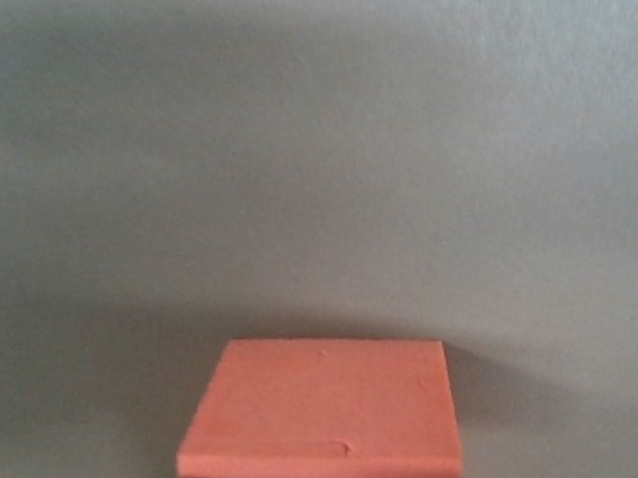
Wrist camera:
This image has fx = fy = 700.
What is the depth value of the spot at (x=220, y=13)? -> Roughly 6.9 inches.
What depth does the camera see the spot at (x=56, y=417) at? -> Roughly 8.5 inches from the viewpoint.
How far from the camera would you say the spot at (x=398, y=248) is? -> 7.5 inches, roughly.
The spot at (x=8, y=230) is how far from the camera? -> About 7.8 inches from the camera.
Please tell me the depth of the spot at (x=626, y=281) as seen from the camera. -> 7.4 inches, roughly.
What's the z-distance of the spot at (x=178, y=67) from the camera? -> Roughly 7.1 inches.
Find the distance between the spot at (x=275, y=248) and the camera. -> That's 7.6 inches.
